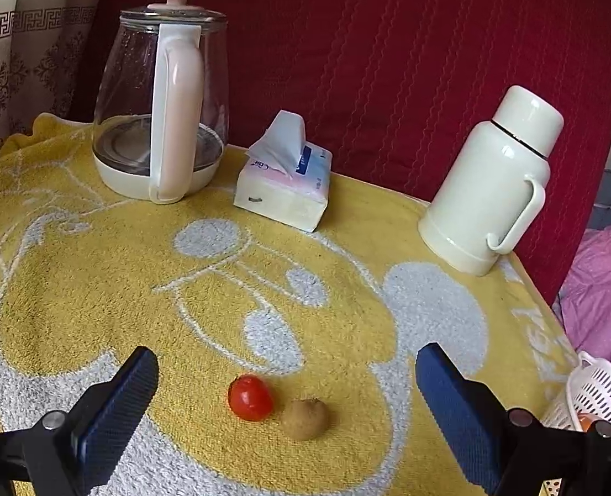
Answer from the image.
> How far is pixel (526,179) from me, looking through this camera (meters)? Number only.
0.326
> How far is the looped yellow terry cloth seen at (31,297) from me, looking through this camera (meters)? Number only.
0.180
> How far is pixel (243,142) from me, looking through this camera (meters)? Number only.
0.828
